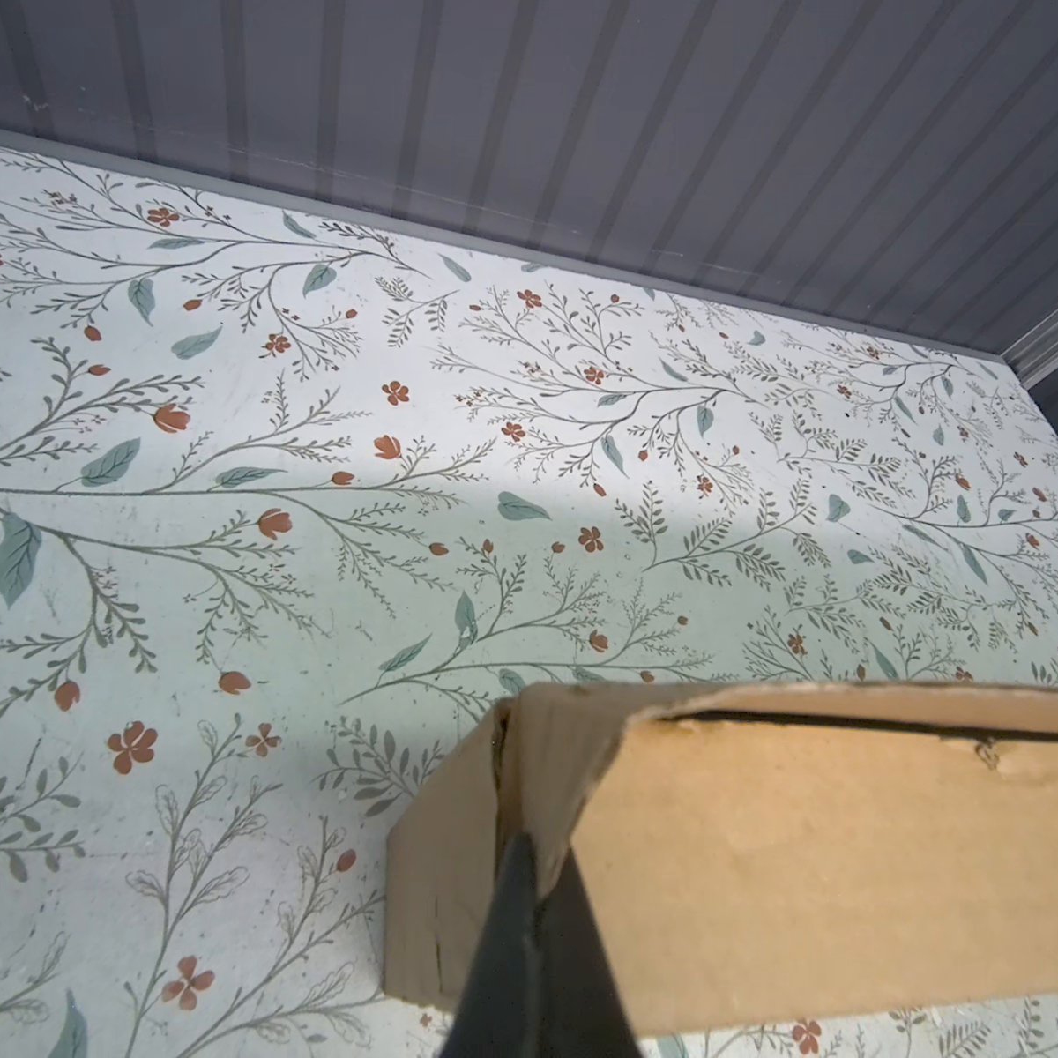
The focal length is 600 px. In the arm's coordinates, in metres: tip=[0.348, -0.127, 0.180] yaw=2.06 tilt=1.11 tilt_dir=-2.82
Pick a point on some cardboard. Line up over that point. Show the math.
Cardboard: at (838, 850)
Where the gripper would land: (421, 921)
Gap right in the picture ≈ 0.065 m
Gap up in the picture ≈ 0.006 m
Picture right, in the arm's axes = (cos(yaw), sin(yaw)) = (cos(2.06), sin(2.06)) = (-0.470, 0.883)
Picture up, in the arm's axes = (-sin(yaw), cos(yaw)) = (-0.883, -0.470)
Move = gap right · picture right + gap up · picture up = 0.065 · (-0.470, 0.883) + 0.006 · (-0.883, -0.470) = (-0.036, 0.055) m
Target = tip + move = (0.348, -0.127) + (-0.036, 0.055) = (0.312, -0.072) m
Distance to move = √((-0.036)² + 0.055²) = 0.066 m
Lined up already (within 0.02 m)? 0.066 ≥ 0.02, so no
